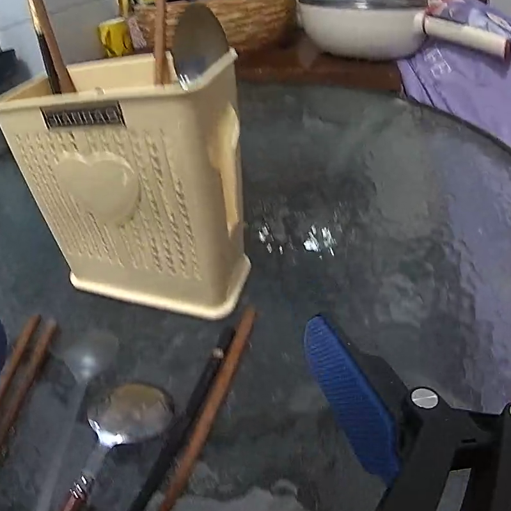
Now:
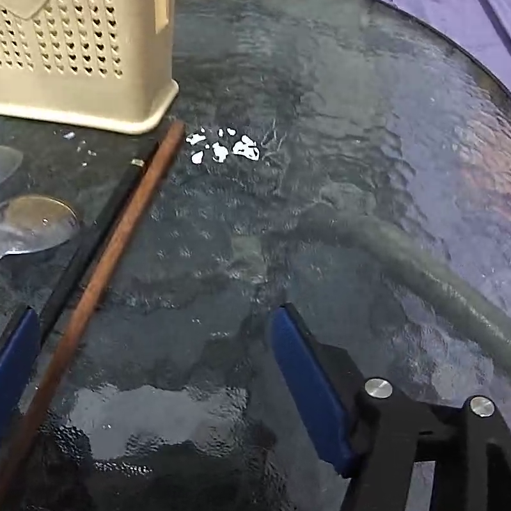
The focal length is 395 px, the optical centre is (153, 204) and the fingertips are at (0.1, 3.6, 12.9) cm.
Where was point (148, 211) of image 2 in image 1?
[227, 396]
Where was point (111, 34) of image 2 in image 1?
[190, 244]
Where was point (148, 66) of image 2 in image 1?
[222, 264]
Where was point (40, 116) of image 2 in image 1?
[128, 297]
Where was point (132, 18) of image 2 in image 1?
[207, 232]
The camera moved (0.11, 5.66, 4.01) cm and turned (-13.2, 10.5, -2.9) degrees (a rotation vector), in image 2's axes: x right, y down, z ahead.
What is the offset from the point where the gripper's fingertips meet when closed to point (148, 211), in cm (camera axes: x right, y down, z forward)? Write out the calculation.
In image 1: (227, 396)
Lens distortion: too large to triangulate
Depth ≈ 18.5 cm
Right of the camera = (x - centre x) * depth / focal length = (148 - 153) * 18.5 / 395 = -0.2 cm
Down from the camera = (y - centre y) * depth / focal length = (211 - 204) * 18.5 / 395 = 0.3 cm
Offset = (right, down, depth) - fingertips = (-0.2, 0.3, 18.5) - (0.1, 3.6, 12.9) = (-0.3, -3.3, 5.6) cm
Between the fingers? no
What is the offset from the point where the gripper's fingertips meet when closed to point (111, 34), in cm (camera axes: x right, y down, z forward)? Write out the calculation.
In image 1: (190, 244)
Lens distortion: too large to triangulate
Depth ≈ 18.4 cm
Right of the camera ≈ -2.1 cm
Down from the camera ≈ -8.6 cm
Offset = (right, down, depth) - fingertips = (-2.1, -8.6, 18.4) - (0.1, 3.6, 12.9) = (-2.2, -12.2, 5.5) cm
Between the fingers? no
